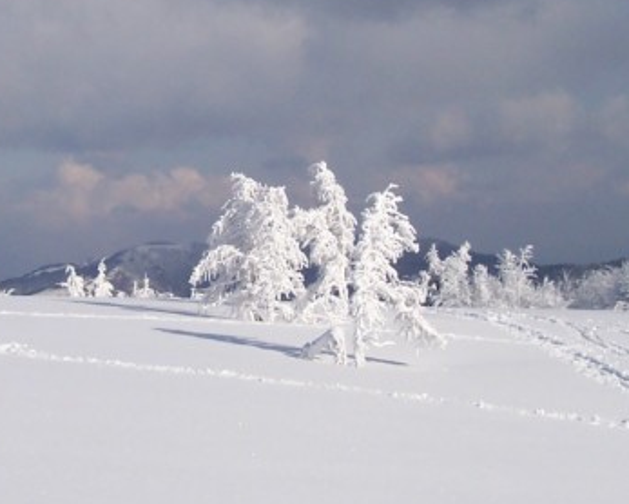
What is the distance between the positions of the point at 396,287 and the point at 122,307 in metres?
16.7

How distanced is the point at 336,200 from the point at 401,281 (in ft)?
14.2

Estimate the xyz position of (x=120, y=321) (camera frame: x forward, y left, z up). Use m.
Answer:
(29.04, 5.73, -2.07)

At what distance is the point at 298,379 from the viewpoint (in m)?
19.1

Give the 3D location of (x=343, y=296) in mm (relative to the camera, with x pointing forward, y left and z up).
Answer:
(23750, -671, -1050)

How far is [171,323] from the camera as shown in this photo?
2959 centimetres

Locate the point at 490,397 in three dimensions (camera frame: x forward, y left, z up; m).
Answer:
(18.52, -3.17, -2.65)

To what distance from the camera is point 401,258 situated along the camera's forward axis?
2262 cm

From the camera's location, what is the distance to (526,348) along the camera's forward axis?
27561 millimetres

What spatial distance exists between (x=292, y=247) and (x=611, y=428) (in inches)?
672

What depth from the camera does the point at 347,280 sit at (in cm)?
2395

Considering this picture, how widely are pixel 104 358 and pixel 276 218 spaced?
11.9 meters

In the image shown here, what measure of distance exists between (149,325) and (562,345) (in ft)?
38.3

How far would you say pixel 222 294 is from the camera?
112 feet

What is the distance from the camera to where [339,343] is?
72.2ft

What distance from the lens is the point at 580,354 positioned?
26.6 metres

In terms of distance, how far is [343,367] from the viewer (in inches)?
862
